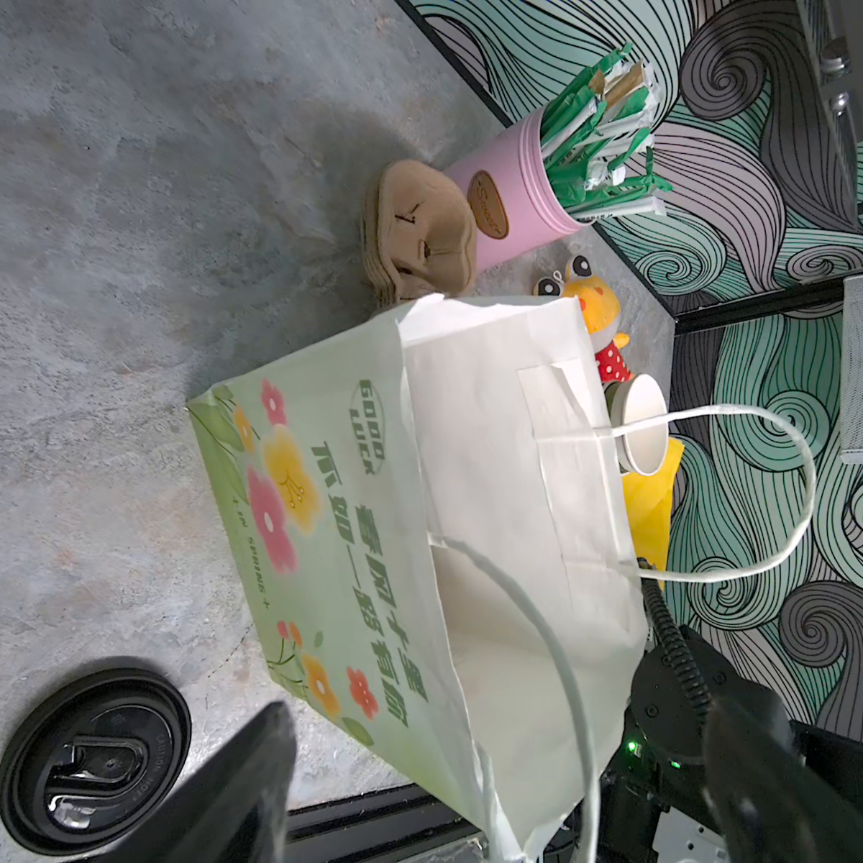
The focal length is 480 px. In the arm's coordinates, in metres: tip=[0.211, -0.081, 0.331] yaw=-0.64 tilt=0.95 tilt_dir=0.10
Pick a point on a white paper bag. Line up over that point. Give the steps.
White paper bag: pixel (370, 405)
Spot straight below the gripper: (138, 571)
Offset right in the image ≈ 0.019 m
Offset up in the image ≈ 0.073 m
Image right, in the arm's axes = (cos(yaw), sin(yaw)) = (cos(-0.64), sin(-0.64)) = (0.802, -0.597)
Image up, in the arm's axes = (-sin(yaw), cos(yaw)) = (0.597, 0.802)
Move = offset right × image right + offset up × image up = 0.019 × (0.802, -0.597) + 0.073 × (0.597, 0.802) = (0.059, 0.047) m
New position = tip + move = (0.211, -0.081) + (0.059, 0.047) = (0.270, -0.034) m
Length of the move = √(0.059² + 0.047²) = 0.075 m
Lined up already (within 0.02 m)? 0.075 ≥ 0.02, so no
